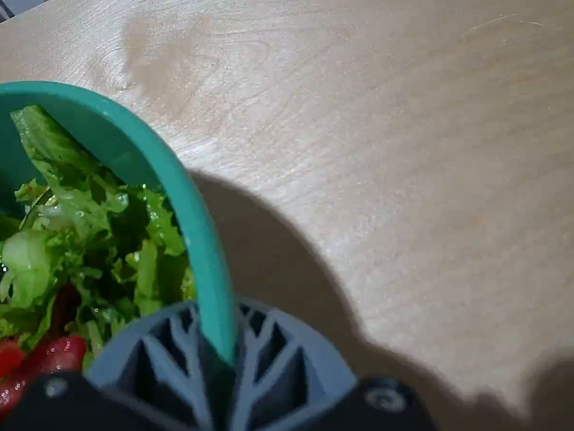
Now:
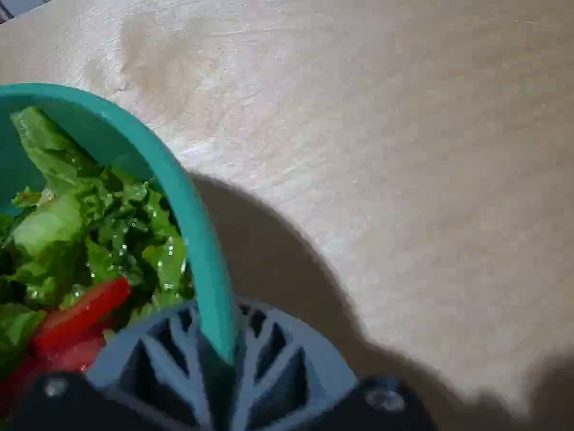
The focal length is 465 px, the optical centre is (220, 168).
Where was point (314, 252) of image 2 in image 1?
[317, 253]
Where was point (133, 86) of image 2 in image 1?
[135, 85]
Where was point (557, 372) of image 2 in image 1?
[560, 375]
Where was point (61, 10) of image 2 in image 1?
[62, 9]
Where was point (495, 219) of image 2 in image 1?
[500, 221]
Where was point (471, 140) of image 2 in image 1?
[475, 141]
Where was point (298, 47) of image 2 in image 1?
[301, 46]
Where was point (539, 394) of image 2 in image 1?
[539, 395]
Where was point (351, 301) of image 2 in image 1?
[354, 303]
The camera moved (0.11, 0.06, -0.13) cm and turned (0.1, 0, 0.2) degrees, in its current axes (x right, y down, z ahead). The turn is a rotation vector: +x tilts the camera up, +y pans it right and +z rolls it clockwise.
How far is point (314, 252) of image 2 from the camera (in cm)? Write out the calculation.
Same point in image 1: (317, 253)
Lens distortion: small
With the camera's turn undone = (317, 253) rotated by (-0.1, 0, -0.2) degrees = (317, 253)
Shift in x = 317 - 314 = 3 px, too small to triangulate
Depth by eye ≈ 17.6 cm
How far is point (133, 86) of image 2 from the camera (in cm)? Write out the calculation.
Same point in image 1: (135, 85)
Lens distortion: small
With the camera's turn undone = (135, 85) rotated by (-0.1, 0, -0.2) degrees = (135, 86)
Shift in x = 135 - 133 = 2 px, too small to triangulate
Depth by eye ≈ 28.0 cm
